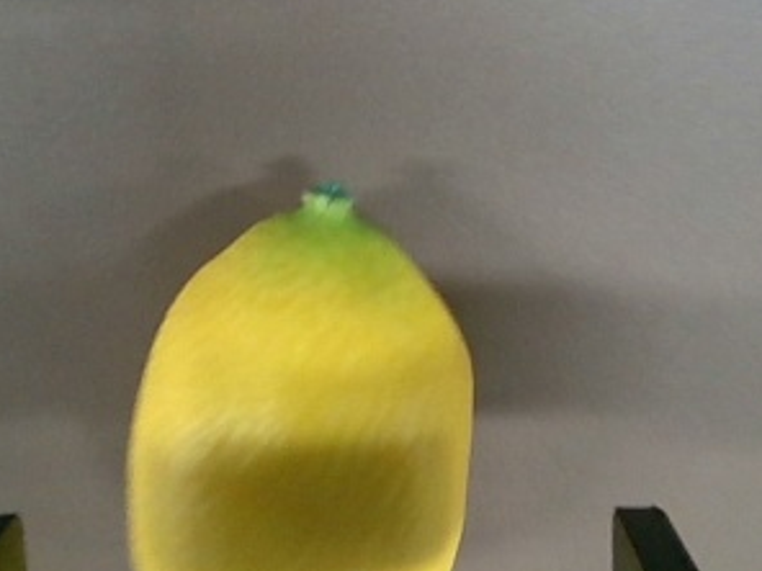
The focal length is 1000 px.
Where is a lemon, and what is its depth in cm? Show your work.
Location: (305, 407)
Edge pixels: (133, 427), (469, 448)
Span in pixels = √((469 − 133)² + (448 − 427)²) = 337 px
Real span ≈ 5.6 cm
Depth = focal length × real span / span in pixels = 1000 × 5.6 / 337 = 16.6 cm
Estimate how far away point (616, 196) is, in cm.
19.4
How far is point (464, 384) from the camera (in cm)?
17.3
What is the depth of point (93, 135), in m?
0.194
